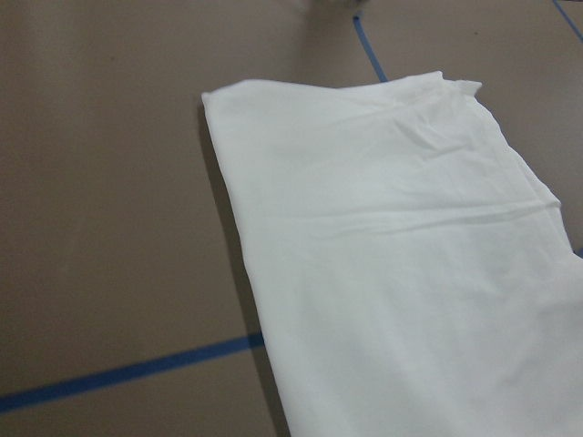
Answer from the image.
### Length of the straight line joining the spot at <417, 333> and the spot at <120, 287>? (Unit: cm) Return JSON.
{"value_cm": 22.4}

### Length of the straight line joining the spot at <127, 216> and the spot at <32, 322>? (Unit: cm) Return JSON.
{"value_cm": 9.7}

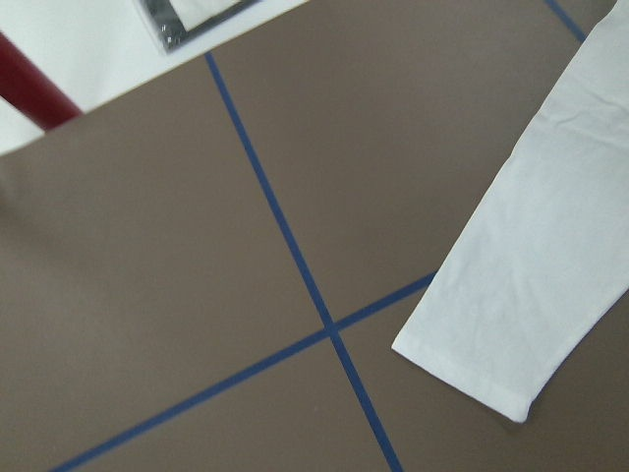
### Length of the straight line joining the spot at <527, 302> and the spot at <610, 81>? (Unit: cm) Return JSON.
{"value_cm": 27.3}

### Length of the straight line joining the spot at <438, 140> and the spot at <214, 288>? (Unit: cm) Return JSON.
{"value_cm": 29.8}

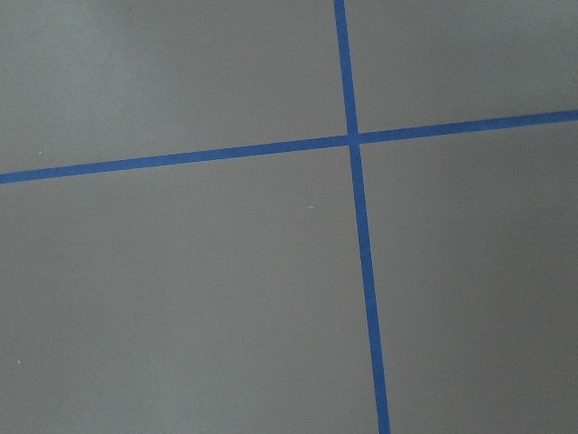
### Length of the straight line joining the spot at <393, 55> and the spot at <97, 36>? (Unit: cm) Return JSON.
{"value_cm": 29.5}

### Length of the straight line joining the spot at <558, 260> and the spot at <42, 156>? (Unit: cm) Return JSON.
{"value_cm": 49.5}

